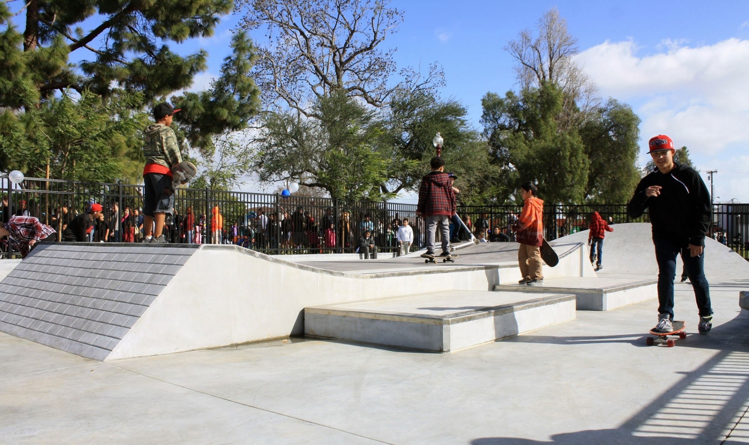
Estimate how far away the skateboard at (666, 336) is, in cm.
480.9
